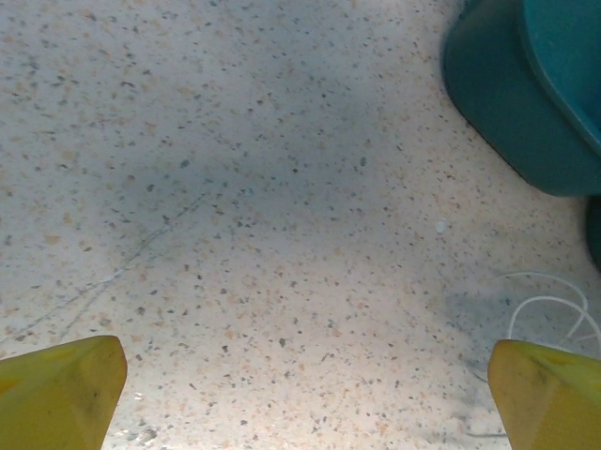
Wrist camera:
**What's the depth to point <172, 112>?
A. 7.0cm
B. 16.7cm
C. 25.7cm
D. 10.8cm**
B

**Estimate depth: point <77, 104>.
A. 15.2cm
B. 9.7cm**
A

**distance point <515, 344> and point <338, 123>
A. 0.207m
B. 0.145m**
B

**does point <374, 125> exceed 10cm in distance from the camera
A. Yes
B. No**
A

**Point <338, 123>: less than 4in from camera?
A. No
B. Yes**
A

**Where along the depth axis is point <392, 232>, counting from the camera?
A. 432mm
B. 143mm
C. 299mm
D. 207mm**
D

